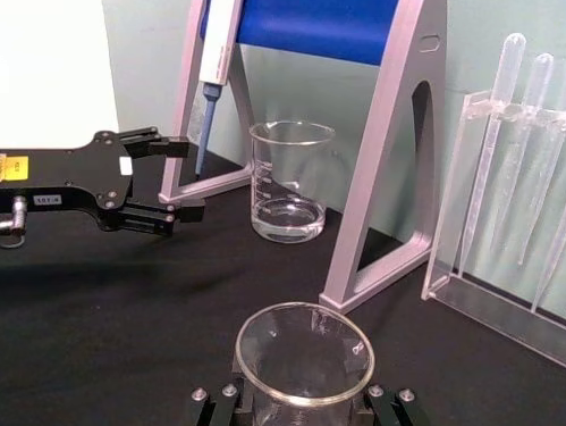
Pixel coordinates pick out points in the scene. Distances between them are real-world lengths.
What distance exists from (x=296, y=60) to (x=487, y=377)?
0.414 meters

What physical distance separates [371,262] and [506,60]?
9.01 inches

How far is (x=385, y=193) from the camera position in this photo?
513 mm

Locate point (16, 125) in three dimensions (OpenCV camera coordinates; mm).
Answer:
(-563, -185, 931)

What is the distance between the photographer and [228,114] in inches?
27.51

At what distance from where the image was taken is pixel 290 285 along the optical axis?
0.425 meters

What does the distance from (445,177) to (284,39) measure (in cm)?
20.6

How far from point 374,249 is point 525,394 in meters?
0.211

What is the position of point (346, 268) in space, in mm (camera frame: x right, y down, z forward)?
(54, 47, 378)

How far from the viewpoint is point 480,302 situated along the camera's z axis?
1.325 ft

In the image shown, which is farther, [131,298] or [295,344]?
[131,298]

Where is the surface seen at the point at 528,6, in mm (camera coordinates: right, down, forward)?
(195, -164, 354)

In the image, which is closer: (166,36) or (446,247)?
(446,247)

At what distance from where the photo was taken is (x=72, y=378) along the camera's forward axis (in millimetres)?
312

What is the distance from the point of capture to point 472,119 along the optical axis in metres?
0.345

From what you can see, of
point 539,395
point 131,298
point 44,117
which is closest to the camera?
point 539,395

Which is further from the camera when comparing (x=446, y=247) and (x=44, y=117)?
(x=44, y=117)

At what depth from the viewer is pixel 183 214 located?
0.333 meters

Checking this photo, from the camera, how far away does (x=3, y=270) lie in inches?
16.77

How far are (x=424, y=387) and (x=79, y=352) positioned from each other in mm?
256

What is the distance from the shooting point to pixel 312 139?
511 mm

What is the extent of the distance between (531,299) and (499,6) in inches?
10.31

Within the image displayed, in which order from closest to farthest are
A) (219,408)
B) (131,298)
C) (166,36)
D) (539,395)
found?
(219,408) → (539,395) → (131,298) → (166,36)
